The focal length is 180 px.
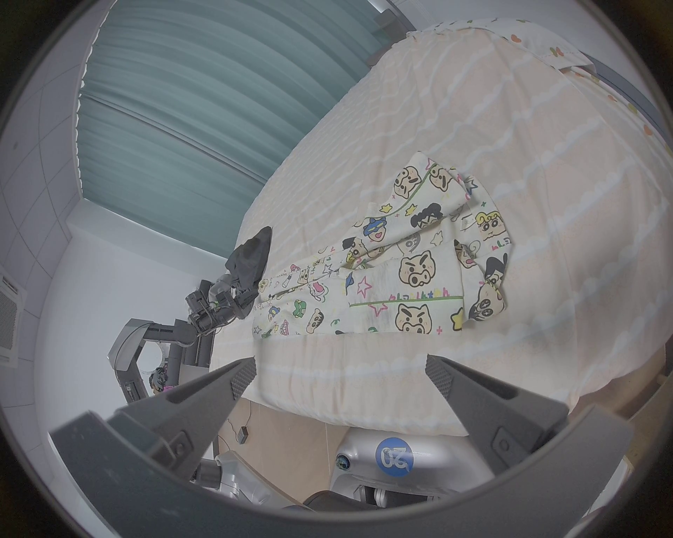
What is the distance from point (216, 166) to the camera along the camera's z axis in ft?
4.698

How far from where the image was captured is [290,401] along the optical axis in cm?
33.4

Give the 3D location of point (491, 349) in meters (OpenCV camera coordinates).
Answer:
(0.157, 0.081, 0.138)

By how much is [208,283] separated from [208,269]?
0.225 m

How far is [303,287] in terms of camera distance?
384 millimetres

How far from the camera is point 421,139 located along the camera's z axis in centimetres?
28.7

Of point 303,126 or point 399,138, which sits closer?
point 399,138

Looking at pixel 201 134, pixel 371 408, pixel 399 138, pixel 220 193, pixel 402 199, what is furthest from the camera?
pixel 220 193

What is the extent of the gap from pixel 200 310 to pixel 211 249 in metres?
2.576

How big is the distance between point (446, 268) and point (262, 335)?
498 mm

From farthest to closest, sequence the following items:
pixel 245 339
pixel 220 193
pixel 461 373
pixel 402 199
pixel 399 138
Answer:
1. pixel 220 193
2. pixel 245 339
3. pixel 399 138
4. pixel 402 199
5. pixel 461 373

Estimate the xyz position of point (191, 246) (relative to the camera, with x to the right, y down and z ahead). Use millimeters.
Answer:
(-2185, -345, 2286)

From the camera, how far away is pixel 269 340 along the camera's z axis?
46.5cm

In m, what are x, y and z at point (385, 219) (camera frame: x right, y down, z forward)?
(0.079, -0.081, 0.283)

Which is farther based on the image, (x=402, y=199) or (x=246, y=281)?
(x=246, y=281)

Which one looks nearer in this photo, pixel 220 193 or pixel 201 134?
pixel 201 134

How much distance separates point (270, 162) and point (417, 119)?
5.321 feet

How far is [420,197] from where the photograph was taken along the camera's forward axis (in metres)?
0.237

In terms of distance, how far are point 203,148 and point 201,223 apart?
1071mm

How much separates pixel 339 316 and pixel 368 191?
246 millimetres

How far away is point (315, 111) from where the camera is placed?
3.831 ft

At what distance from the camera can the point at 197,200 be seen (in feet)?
5.617

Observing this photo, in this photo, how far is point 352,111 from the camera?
615mm
